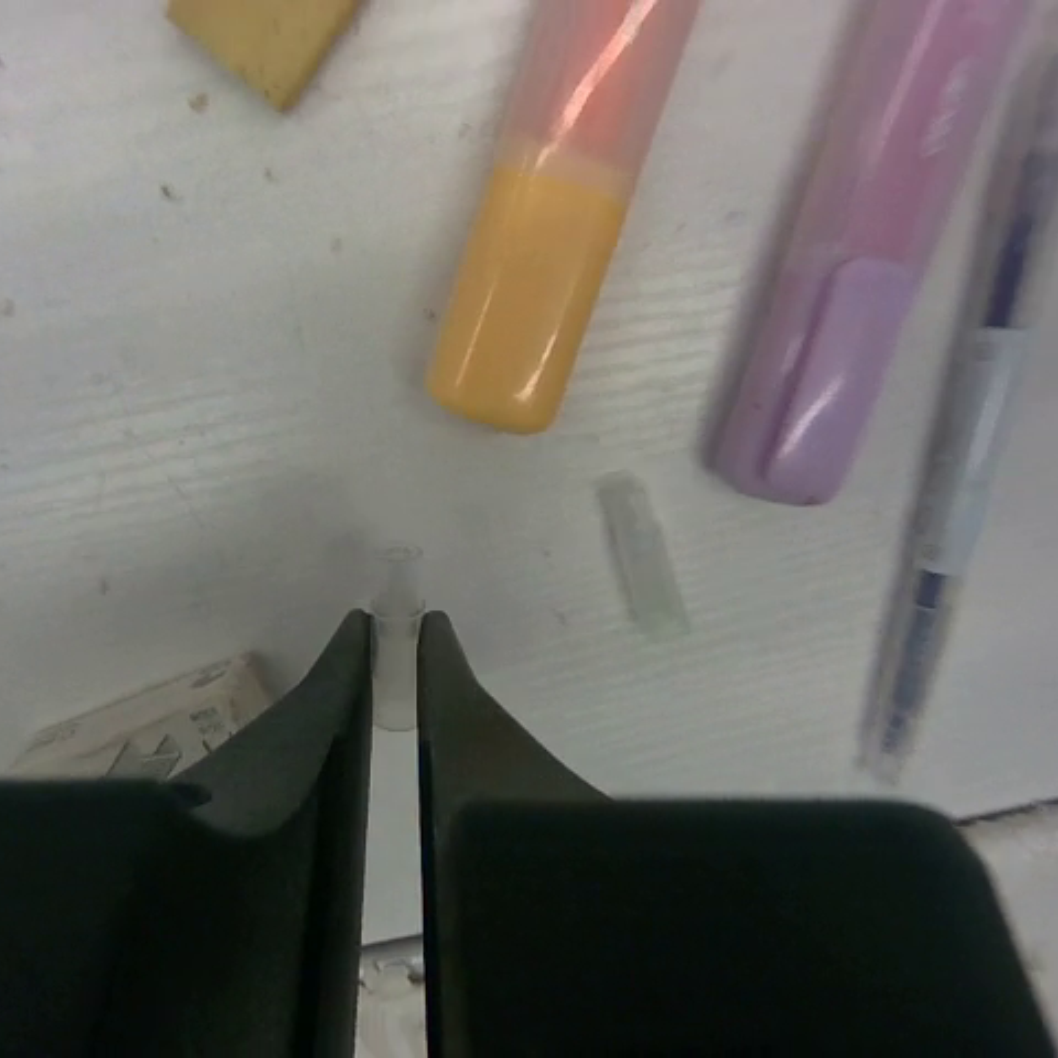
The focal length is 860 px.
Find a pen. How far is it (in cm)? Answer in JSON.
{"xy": [1037, 142], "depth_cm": 15.0}
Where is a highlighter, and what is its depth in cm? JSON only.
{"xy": [602, 56], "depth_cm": 13.0}
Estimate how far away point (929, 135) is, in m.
0.138
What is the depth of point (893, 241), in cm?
14.2
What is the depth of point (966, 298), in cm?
15.9
